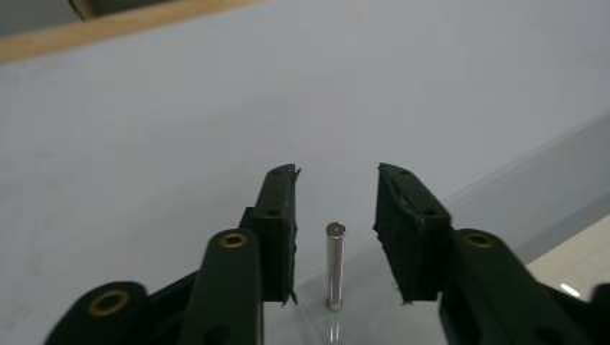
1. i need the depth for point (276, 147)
Approximately 8 in
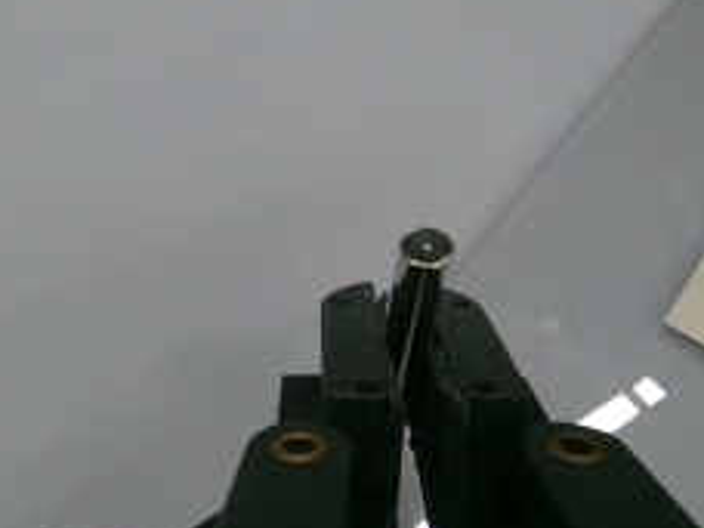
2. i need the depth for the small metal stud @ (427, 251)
Approximately 3 in
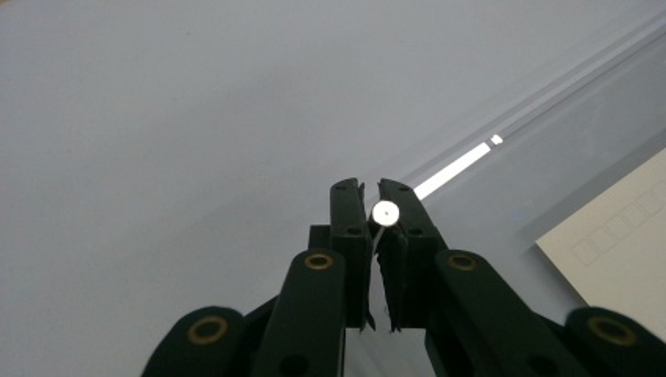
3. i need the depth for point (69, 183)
Approximately 6 in
